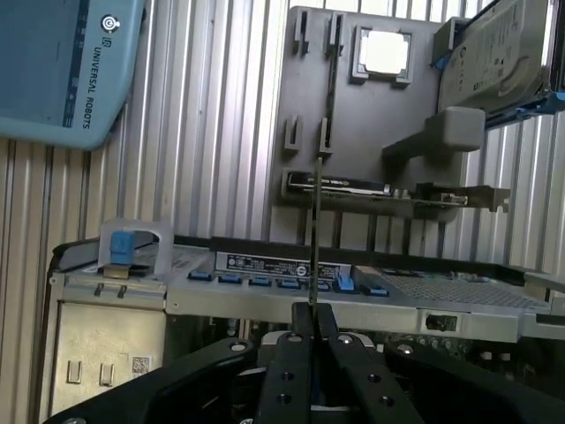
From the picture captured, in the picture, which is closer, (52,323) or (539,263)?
(52,323)

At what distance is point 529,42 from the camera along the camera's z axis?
0.249 meters

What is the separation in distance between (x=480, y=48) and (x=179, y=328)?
34.5 cm

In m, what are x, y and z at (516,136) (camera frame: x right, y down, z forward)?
(0.270, -0.091, 0.394)

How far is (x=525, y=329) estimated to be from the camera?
23.7cm

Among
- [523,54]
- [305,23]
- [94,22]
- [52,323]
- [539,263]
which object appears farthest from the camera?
[539,263]

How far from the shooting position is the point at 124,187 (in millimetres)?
374

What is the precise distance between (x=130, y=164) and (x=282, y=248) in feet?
0.612

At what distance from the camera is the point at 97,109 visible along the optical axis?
33.3 cm

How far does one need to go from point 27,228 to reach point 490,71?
18.64 inches

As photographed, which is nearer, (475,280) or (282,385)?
(282,385)

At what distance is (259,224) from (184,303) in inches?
7.00

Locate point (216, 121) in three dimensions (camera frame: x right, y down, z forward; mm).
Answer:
(-71, -103, 377)

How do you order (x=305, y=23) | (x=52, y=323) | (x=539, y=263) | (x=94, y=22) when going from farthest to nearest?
1. (x=539, y=263)
2. (x=305, y=23)
3. (x=94, y=22)
4. (x=52, y=323)

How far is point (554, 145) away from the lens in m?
0.396

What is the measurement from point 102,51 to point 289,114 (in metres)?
0.191

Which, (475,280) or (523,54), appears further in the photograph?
(475,280)

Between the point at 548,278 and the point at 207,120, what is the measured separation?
36.9cm

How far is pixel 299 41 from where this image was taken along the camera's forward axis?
36.4cm

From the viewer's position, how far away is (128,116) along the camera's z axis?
37.3 cm

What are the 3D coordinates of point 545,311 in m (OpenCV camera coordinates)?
(0.185, 0.067, 0.241)

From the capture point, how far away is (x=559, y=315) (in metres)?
0.240

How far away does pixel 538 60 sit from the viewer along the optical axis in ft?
0.784
